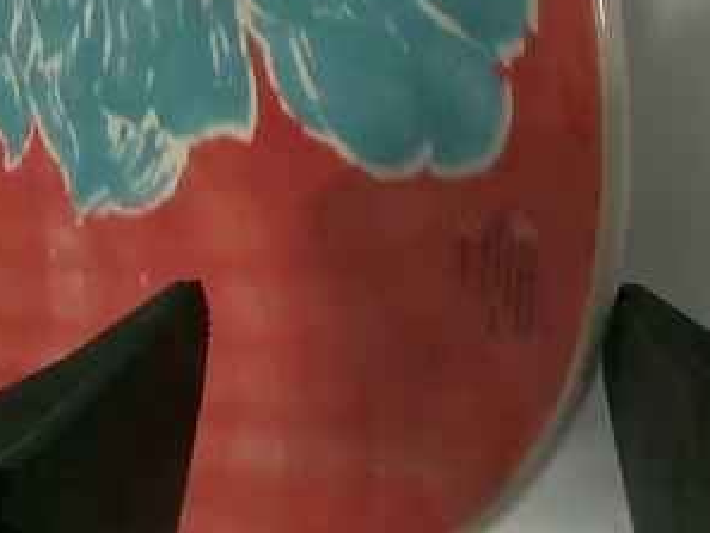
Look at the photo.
Using depth, how far is the point at (445, 41) from the point at (290, 244)? In inches, please.
Answer: 2.0 inches
How far is the point at (290, 244) from me, looking through this camera? In inches, please.
Answer: 6.8 inches
How far away from the viewer does the point at (268, 75) sit? In inches, please.
Answer: 6.4 inches
how far between the point at (699, 161) and the point at (187, 429)
In inches, please.
Answer: 3.4 inches
Does the camera see the point at (197, 517) from a shorter distance than the point at (445, 41)?
Answer: no
For this image, is the point at (699, 161) less than 10 inches away from the camera?
Answer: yes
